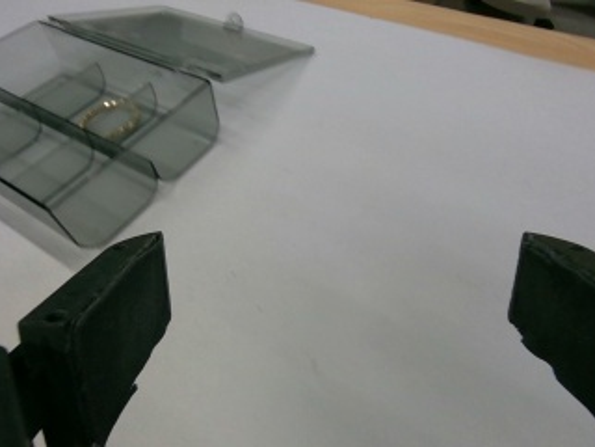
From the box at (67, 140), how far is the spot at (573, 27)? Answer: The spot at (573, 27) lies at a distance from the box at (67, 140) of about 183 centimetres.
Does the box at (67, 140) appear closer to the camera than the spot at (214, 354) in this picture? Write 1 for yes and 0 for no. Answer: 0
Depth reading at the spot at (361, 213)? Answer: The spot at (361, 213) sits 24 centimetres from the camera.
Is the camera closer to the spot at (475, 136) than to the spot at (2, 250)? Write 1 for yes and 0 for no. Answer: 0
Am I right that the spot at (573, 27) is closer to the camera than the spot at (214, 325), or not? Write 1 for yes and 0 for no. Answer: 0
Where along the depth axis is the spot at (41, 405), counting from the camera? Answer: The photo places the spot at (41, 405) at a depth of 6 centimetres.
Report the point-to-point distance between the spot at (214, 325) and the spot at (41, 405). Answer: Measured in 3D, the distance from the spot at (214, 325) to the spot at (41, 405) is 14 centimetres.
